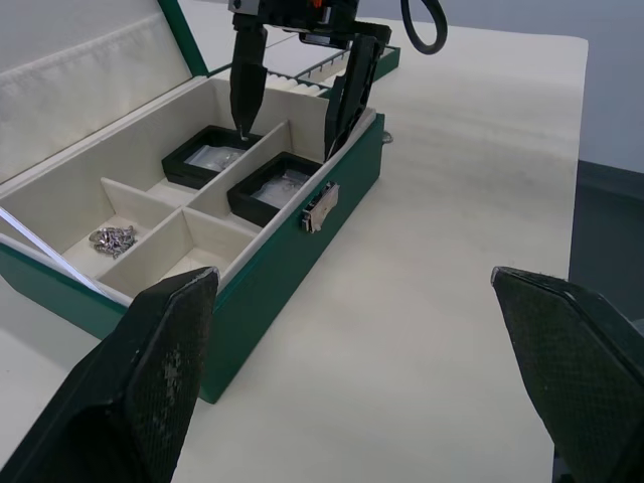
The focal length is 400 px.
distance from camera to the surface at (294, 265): 234 millimeters
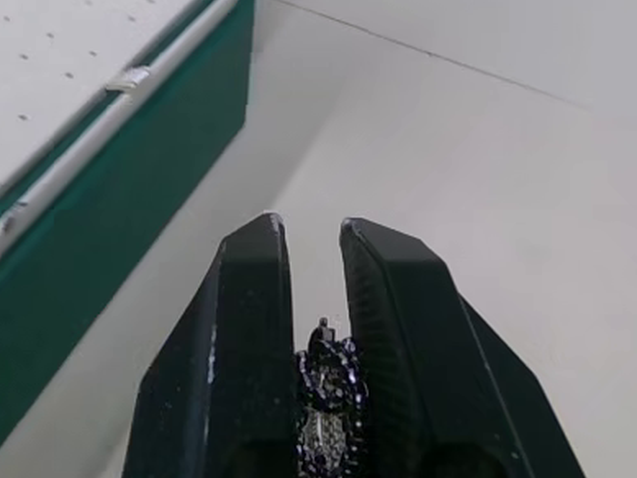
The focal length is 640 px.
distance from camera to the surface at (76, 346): 170 millimeters
